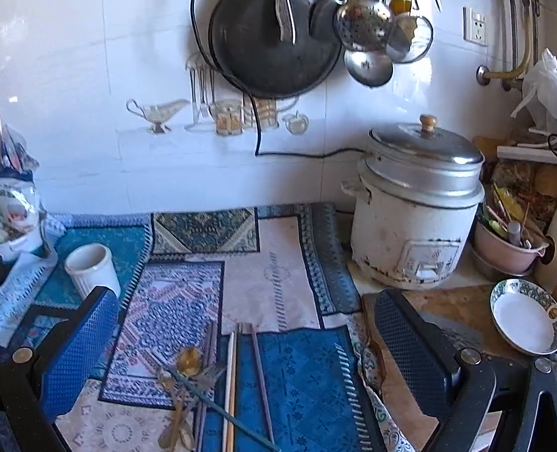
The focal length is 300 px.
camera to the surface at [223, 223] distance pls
Approximately 673 millimeters.

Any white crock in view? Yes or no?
yes

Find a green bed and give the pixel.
I don't see a green bed.

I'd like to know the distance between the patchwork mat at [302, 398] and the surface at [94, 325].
Somewhere around 363 millimeters.

